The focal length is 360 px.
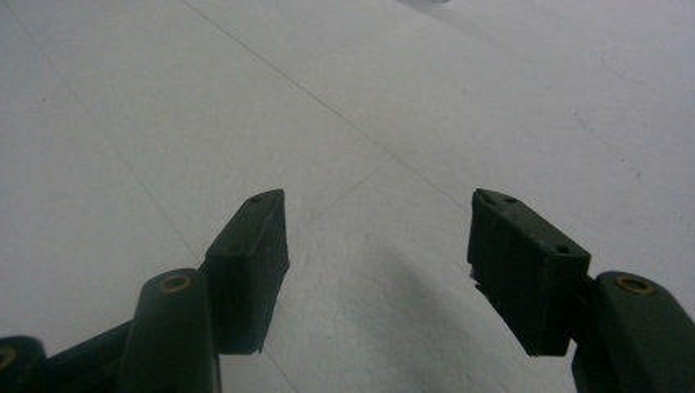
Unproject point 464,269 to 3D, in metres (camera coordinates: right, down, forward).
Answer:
(0.045, 0.028, 0.135)

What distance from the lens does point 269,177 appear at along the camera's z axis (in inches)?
6.34

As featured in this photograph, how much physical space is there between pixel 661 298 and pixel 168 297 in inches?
3.42

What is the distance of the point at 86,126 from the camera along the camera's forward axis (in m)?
0.18

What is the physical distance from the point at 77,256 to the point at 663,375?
17.6 cm

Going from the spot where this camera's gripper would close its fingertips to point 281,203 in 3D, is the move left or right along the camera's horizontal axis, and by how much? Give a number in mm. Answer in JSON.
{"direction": "left", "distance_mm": 26}

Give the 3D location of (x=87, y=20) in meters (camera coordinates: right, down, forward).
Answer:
(-0.174, -0.118, 0.237)

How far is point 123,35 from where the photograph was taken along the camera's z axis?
0.23 metres

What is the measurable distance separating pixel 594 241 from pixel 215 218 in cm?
15.4

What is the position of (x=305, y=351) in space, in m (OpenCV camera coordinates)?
(-0.014, 0.052, 0.120)

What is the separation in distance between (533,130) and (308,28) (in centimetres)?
14.8

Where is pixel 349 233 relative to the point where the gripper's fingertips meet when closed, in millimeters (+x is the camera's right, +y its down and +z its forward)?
(-8, 9, 32)

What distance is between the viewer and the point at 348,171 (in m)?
0.16

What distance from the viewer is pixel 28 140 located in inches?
6.91

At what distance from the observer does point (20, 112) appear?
186 mm

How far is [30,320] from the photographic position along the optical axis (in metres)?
0.13

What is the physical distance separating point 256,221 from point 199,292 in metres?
0.02

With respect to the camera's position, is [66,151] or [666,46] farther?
[666,46]

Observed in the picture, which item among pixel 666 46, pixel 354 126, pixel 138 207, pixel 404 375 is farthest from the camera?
pixel 666 46

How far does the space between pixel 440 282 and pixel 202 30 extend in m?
0.21

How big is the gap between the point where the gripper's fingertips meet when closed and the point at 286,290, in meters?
0.05

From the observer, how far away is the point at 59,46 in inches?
8.64

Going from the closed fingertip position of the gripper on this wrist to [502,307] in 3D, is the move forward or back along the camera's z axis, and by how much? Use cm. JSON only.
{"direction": "back", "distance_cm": 2.7}

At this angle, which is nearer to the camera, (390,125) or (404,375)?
(404,375)

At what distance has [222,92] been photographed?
19.4 centimetres

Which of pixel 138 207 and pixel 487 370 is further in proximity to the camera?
pixel 138 207

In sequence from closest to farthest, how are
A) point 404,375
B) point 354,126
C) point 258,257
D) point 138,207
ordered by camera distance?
point 258,257, point 404,375, point 138,207, point 354,126
